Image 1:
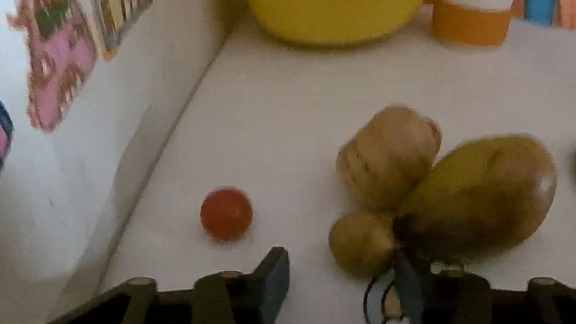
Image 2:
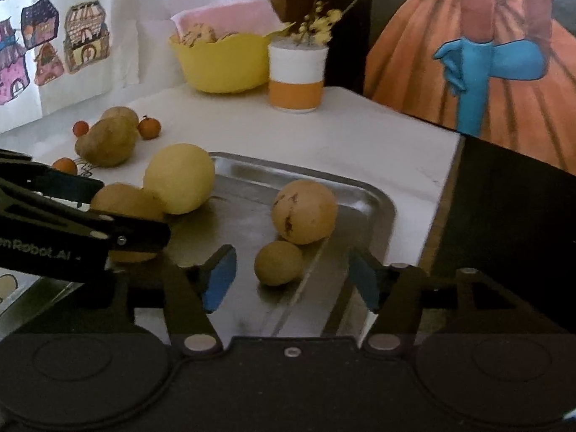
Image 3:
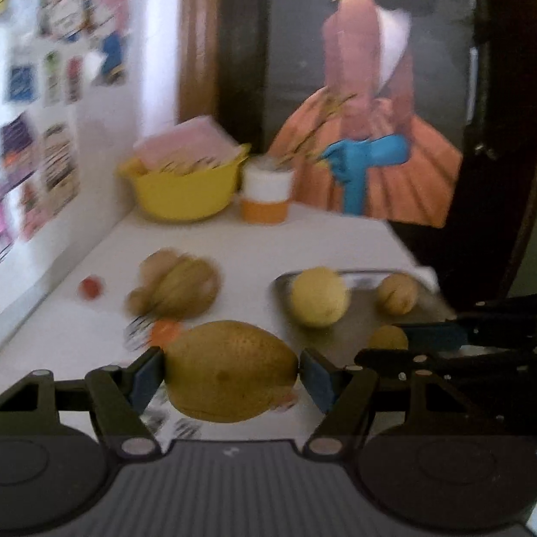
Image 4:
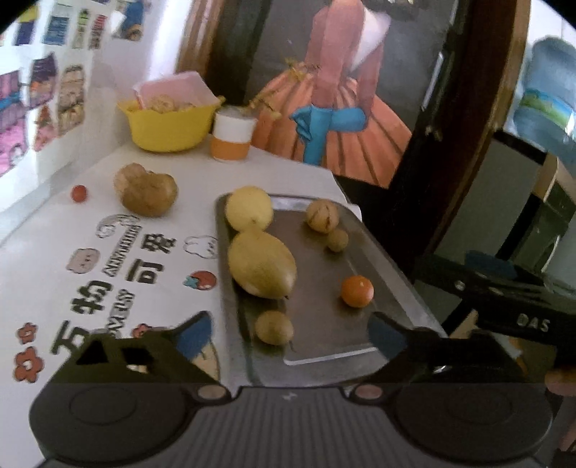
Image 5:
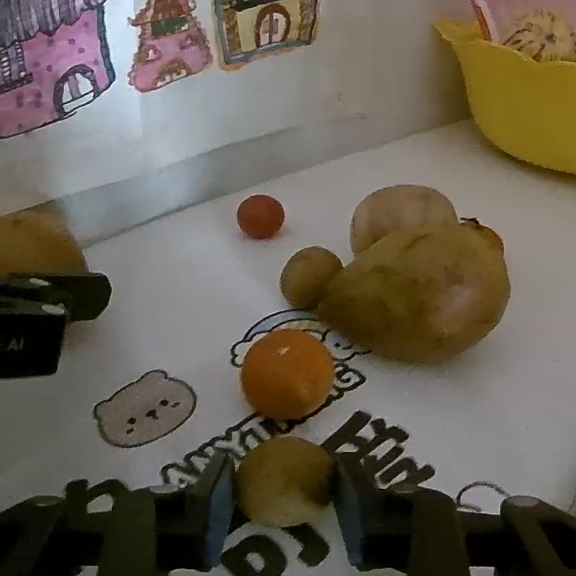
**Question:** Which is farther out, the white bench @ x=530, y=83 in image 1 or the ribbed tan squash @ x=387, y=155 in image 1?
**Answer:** white bench

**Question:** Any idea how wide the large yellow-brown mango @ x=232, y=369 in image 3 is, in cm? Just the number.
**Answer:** 6.2

